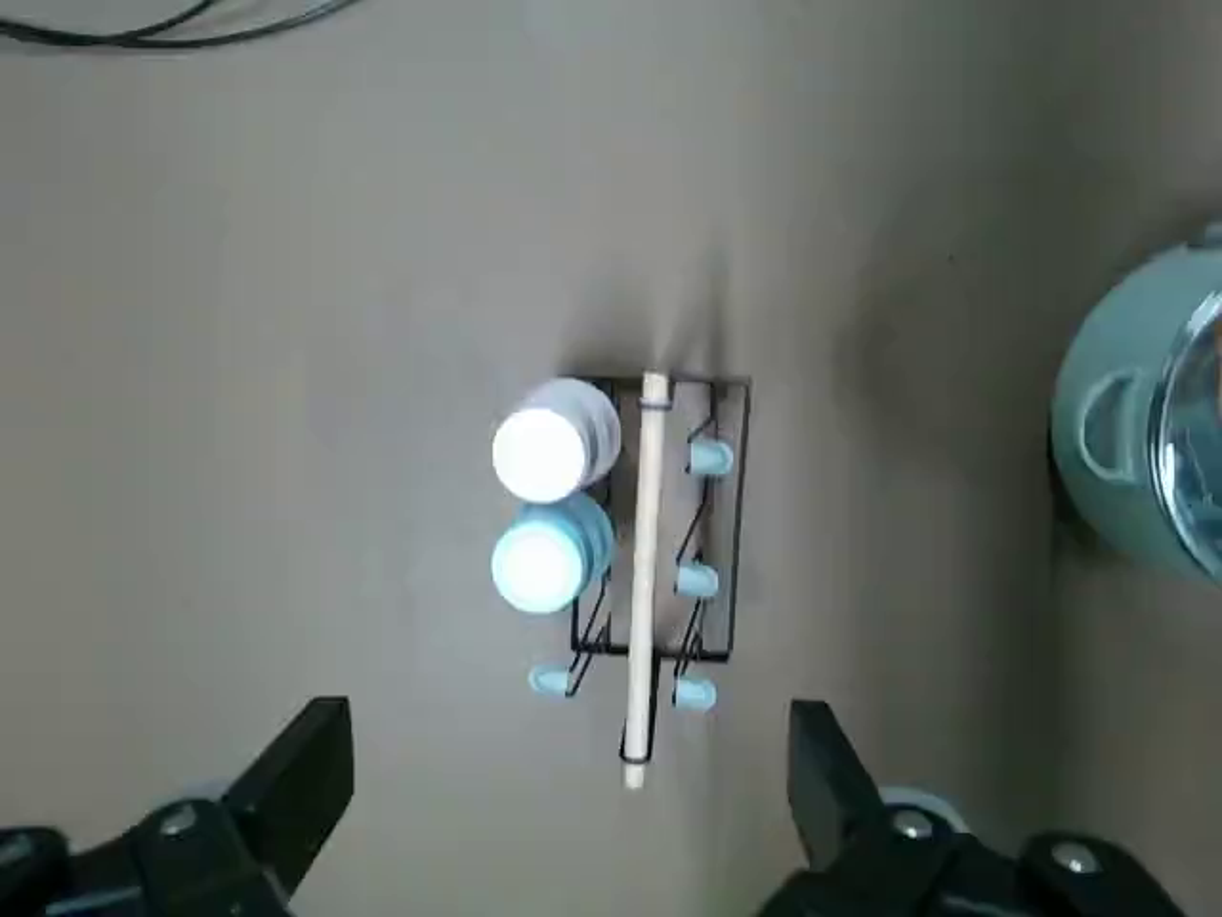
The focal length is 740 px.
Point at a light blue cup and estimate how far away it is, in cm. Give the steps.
Location: (558, 545)
Opposite edges: (518, 514), (583, 587)
Apparent span = √((583 - 518)² + (587 - 514)²) = 98 px
True span ≈ 5.8 cm
Depth = focal length × true span / apparent span = 740 × 5.8 / 98 = 43.8 cm
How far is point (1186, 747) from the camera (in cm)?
59.1
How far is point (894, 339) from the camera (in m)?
0.568
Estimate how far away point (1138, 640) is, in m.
0.584
